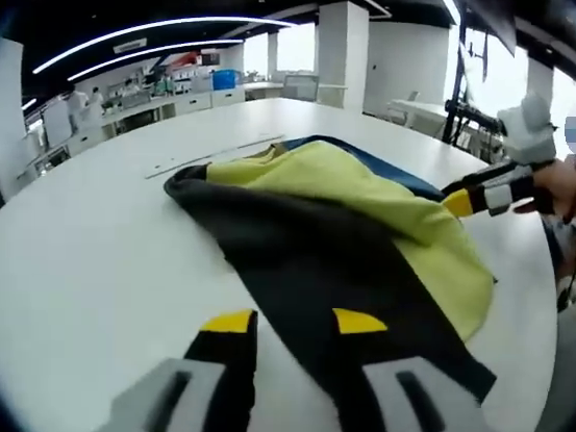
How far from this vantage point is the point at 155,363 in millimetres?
100

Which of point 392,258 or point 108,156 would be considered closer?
point 392,258

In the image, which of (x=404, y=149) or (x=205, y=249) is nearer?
(x=205, y=249)

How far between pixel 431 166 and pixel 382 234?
309mm

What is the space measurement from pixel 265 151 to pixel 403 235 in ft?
0.883

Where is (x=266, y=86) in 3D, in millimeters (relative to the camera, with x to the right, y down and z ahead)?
(-283, -1651, 2459)

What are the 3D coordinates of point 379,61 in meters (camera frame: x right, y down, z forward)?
(2.051, -3.491, 3.746)

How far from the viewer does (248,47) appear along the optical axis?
560.6 centimetres

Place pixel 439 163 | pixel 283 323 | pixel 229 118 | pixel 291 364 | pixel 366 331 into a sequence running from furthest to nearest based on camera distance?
1. pixel 229 118
2. pixel 439 163
3. pixel 283 323
4. pixel 291 364
5. pixel 366 331

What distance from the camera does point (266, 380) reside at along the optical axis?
0.101 meters

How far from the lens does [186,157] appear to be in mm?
368

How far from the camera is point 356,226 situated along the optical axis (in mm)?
166

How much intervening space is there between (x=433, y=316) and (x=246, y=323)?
122mm

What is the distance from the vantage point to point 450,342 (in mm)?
95

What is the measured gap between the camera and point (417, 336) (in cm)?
10.4

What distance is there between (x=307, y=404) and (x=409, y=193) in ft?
0.628

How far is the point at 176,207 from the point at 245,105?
78.3 centimetres

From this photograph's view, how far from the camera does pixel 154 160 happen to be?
0.371 m

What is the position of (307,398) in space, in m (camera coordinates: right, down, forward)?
(0.011, 0.102, 0.091)

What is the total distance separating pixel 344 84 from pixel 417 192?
4.269m

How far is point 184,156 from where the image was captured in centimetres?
37.5

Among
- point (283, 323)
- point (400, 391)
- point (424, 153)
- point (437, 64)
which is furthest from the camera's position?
point (437, 64)

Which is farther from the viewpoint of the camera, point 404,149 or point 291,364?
point 404,149
